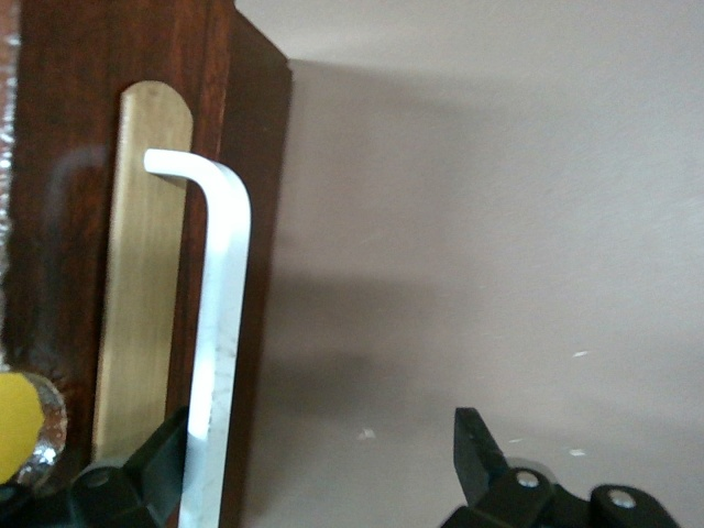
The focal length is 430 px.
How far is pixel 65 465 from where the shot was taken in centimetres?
13.0

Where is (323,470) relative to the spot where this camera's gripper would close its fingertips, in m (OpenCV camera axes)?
(-0.011, 0.071, 0.116)

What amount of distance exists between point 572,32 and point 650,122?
0.208 ft

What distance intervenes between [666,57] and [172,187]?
244mm

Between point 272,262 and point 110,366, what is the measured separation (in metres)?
0.153

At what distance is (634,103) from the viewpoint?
219 mm

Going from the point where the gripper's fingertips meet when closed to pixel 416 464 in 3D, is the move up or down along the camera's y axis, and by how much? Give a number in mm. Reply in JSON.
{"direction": "down", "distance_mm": 58}

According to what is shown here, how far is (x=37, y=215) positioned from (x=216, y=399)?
0.238ft

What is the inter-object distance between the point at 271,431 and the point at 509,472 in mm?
216

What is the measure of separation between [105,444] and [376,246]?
173mm

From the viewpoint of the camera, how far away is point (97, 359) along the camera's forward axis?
5.38 inches

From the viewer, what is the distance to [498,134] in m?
0.240

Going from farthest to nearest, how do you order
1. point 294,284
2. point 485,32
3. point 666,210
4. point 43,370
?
point 294,284 → point 485,32 → point 666,210 → point 43,370

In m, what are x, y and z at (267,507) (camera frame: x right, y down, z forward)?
(-0.061, 0.166, 0.294)

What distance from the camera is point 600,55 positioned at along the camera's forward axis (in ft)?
0.732

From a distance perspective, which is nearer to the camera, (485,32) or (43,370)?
(43,370)

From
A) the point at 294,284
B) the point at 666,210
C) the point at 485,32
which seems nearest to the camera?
the point at 666,210

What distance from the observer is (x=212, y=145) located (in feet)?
0.566

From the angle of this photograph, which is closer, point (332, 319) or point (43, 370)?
point (43, 370)

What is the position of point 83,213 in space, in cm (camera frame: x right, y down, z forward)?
(-8.3, -1.7, 12.9)

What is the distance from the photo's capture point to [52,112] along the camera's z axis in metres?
0.118

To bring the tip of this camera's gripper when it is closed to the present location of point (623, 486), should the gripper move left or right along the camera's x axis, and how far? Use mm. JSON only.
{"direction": "right", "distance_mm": 73}

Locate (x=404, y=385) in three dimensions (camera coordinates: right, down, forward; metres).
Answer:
(0.030, 0.072, 0.261)

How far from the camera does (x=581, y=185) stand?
22.8cm

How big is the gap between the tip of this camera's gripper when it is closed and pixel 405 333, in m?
0.107

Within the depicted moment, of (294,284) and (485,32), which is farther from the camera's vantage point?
(294,284)

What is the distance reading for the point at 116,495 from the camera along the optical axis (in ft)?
0.318
